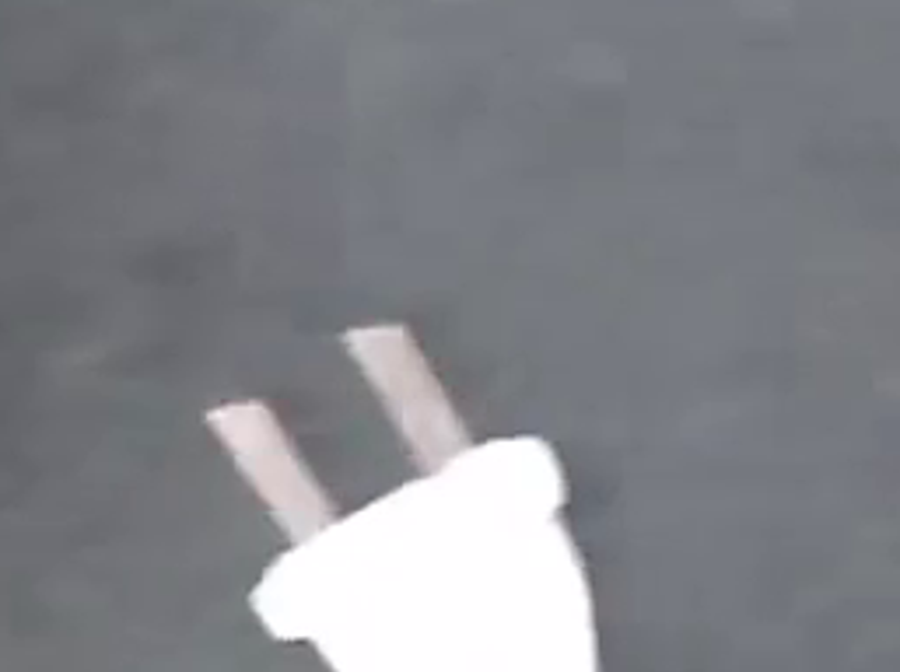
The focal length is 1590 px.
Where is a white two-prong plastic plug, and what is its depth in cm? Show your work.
Pixel: (442, 593)
Opposite edges: (323, 656), (585, 579)
Span in pixels = sqrt((585 - 323)**2 + (656 - 579)**2) = 273 px
Actual span ~ 2.3 cm
Distance from the camera = focal length * actual span / span in pixels = 1590 * 2.3 / 273 = 13.4 cm
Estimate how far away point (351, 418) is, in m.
0.132
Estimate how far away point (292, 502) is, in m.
0.134
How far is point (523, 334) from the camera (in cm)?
13.1
